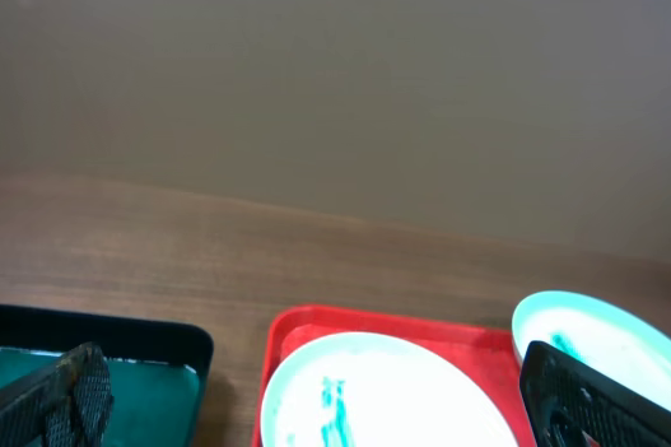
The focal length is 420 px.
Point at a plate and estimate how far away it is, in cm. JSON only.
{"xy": [364, 391], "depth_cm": 33.9}
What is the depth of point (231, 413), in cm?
30.5
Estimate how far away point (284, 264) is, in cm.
49.8
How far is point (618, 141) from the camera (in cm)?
60.2
